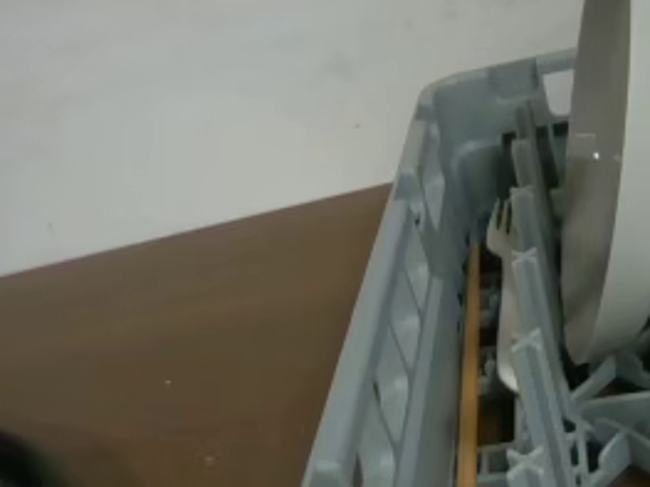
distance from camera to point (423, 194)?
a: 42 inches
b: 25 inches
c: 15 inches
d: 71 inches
c

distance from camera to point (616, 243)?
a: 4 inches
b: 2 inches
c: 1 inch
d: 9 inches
d

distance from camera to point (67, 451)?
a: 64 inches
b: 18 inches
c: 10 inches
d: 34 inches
b

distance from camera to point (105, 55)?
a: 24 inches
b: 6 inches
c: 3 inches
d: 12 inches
a

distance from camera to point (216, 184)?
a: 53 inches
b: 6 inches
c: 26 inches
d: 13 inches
c

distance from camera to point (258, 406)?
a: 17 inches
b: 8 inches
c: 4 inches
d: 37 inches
a

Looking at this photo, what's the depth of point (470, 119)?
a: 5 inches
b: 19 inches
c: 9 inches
b

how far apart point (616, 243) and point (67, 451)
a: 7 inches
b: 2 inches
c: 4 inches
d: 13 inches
d

